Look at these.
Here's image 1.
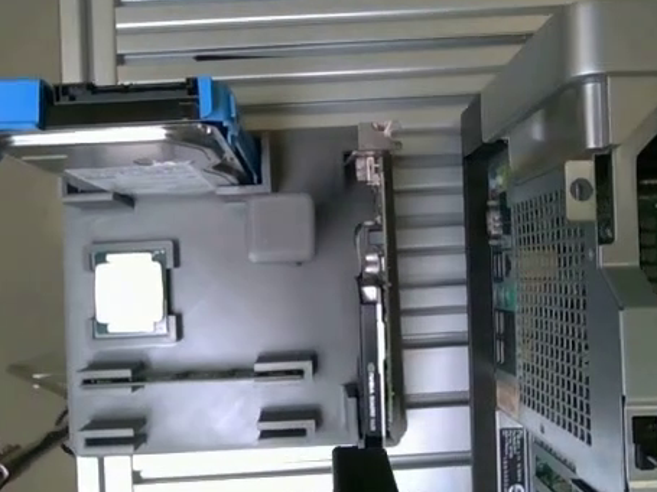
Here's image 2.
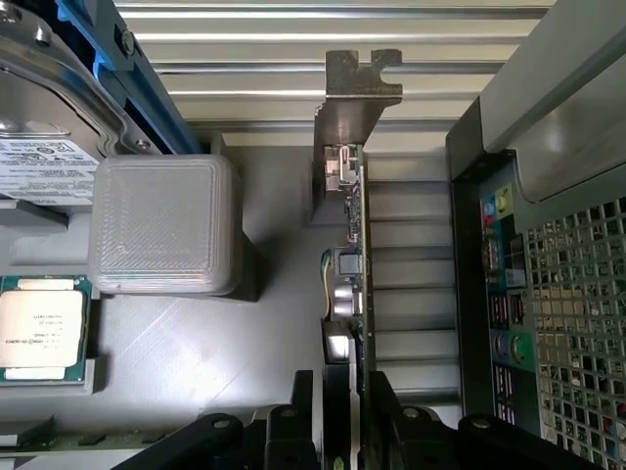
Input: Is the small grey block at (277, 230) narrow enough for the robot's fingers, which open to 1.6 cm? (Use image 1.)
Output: No.
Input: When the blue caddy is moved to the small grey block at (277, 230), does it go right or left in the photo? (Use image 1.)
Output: right
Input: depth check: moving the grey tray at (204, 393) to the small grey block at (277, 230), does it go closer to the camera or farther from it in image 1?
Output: closer
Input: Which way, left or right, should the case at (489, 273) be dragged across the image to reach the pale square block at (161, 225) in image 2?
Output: left
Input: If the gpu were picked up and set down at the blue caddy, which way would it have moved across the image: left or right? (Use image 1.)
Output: left
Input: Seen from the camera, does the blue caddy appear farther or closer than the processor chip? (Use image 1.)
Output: closer
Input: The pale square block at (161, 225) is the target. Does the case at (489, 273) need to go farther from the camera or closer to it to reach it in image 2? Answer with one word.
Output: closer
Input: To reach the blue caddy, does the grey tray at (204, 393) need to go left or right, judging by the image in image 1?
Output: left
